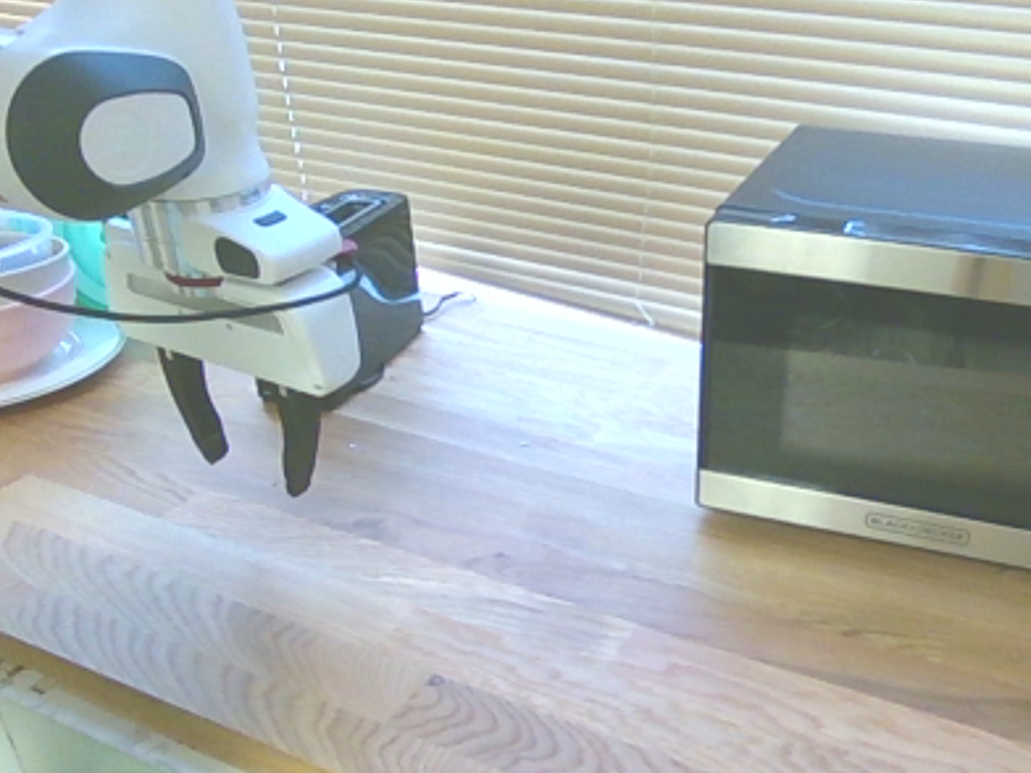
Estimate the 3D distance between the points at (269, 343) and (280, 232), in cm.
7.4
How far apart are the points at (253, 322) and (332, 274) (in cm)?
6.1
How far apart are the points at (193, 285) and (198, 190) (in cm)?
6.7
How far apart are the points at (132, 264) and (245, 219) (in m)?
0.116
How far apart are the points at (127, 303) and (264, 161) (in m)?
0.155
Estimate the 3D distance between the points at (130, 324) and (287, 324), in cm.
15.4
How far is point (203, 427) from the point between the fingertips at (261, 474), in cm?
5.2
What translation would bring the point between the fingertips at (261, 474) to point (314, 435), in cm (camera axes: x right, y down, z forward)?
5.2, -2.8, -4.1
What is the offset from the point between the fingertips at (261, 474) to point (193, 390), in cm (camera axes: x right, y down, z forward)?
-3.9, -6.0, -2.4
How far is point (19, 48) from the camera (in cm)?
50.8
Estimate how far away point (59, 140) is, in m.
0.508
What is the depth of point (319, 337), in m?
0.639
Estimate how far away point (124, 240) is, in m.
0.686
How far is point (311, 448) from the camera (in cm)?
72.2
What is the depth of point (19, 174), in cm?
51.2
